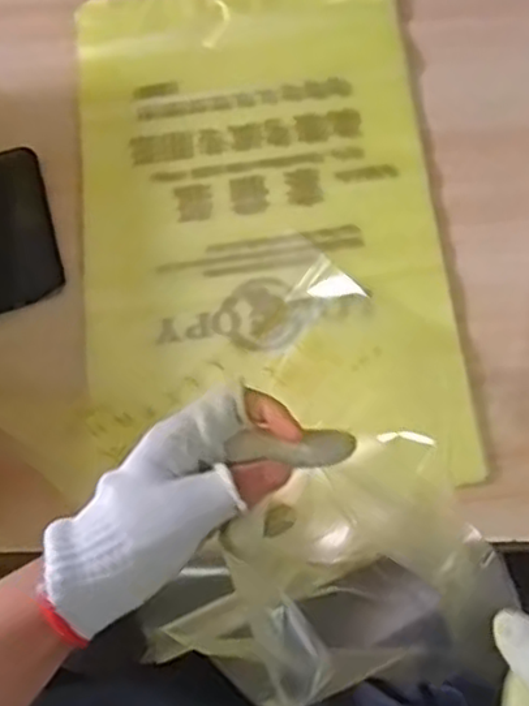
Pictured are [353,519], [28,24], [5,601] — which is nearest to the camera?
[5,601]

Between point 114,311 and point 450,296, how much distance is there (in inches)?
10.55

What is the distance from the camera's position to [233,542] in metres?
0.398

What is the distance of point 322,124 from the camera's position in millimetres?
719

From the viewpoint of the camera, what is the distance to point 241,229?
2.242ft

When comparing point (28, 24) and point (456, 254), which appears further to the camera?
point (28, 24)

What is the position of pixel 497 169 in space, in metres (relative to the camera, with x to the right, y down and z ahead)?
(0.204, -0.159, 0.690)

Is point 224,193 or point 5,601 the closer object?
point 5,601

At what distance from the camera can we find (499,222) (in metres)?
0.664

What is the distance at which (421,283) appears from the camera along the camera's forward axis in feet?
2.079

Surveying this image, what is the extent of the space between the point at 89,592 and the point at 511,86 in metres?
0.588

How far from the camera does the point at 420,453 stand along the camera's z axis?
0.501 metres

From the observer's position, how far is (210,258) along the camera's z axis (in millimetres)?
673

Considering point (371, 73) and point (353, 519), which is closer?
point (353, 519)

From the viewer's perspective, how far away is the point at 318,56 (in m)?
0.748

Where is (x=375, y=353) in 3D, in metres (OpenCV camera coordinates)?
(0.080, 0.001, 0.567)

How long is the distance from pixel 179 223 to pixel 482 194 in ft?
0.854

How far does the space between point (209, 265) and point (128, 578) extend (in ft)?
1.112

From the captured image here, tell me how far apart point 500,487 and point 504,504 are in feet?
0.041

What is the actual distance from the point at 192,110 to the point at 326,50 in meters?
0.138

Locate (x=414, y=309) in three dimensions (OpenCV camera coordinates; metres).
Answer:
(0.120, -0.034, 0.624)

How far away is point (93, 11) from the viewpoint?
2.594 ft

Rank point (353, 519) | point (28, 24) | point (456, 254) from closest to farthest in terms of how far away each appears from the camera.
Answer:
point (353, 519) < point (456, 254) < point (28, 24)
